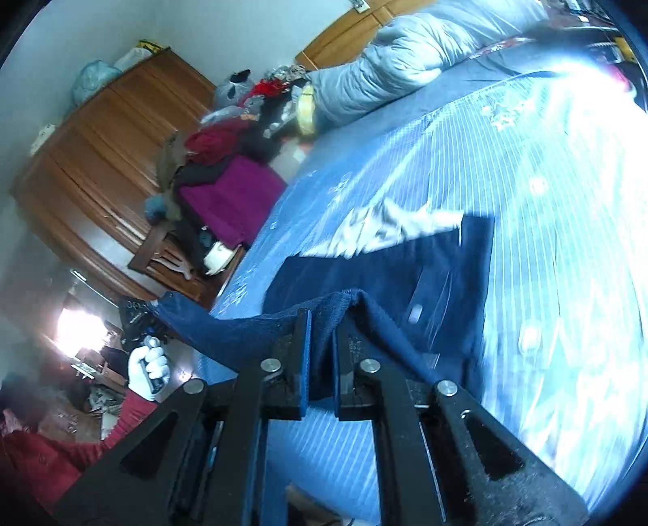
Work out how far the spot at x=165, y=132 is from the camera's viewpoint. Answer in meters.
1.56 meters
Please determine how far apart the spot at x=353, y=102 and the spot at x=185, y=248 are. Answer in meters.
1.25 meters
Let me know the depth of the spot at x=119, y=229. Answer in meters.
1.27 meters
How far is the spot at x=185, y=248 from me, looking through this camera? Answer in meters.
1.36 meters
What is the distance between the camera and the spot at x=445, y=170? Answer in meters.
0.45 meters
Judging from the image, how far is the spot at x=529, y=209 from the spot at x=119, y=229? Answer in meters.
1.94 meters
Distance to the spot at x=353, y=102 exceeds distance to the spot at x=529, y=209 by how much? Answer in meters.
0.79 meters
What's the depth of the spot at x=314, y=145 in this frame? Answer in meters.
1.40 meters
